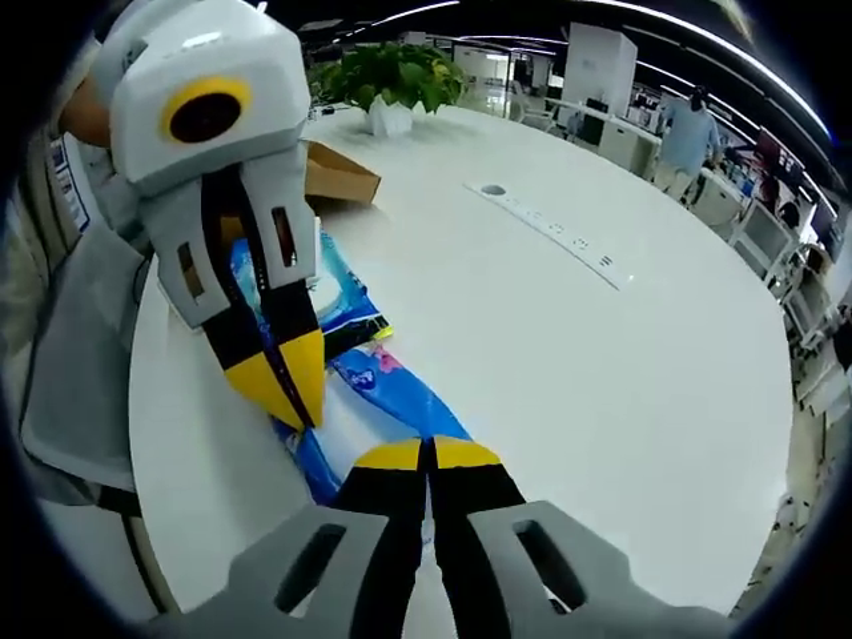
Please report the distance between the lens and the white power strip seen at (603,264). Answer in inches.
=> Estimated at 12.0 inches.
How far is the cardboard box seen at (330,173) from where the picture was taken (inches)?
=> 11.4 inches, roughly.
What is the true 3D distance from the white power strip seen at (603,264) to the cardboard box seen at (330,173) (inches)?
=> Close to 14.0 inches.
